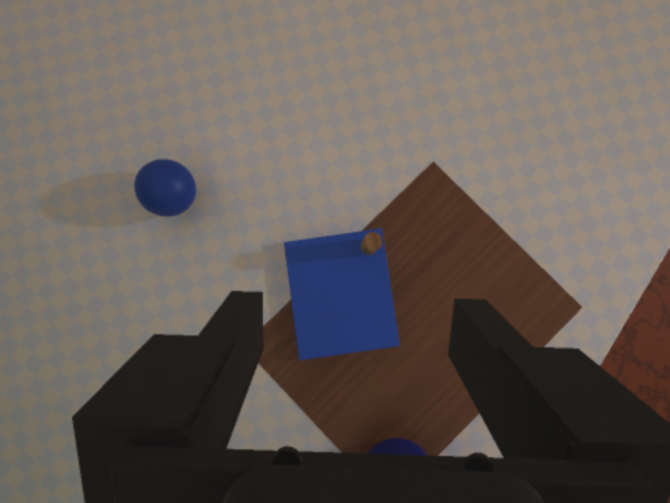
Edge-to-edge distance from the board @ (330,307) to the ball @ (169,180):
9.9 cm
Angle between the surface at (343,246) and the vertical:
90 deg
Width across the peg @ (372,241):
1.7 cm
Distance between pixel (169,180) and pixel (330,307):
19.5 cm
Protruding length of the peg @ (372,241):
4.8 cm
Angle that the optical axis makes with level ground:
85 deg
